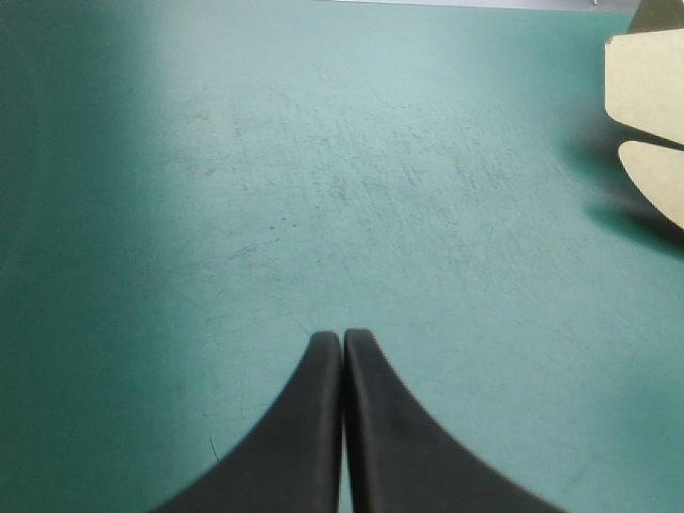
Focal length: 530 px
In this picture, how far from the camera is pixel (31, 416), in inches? 10
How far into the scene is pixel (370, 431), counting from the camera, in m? 0.08
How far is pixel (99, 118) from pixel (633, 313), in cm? 42
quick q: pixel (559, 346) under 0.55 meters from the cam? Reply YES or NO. YES
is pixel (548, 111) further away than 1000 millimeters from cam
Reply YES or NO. NO
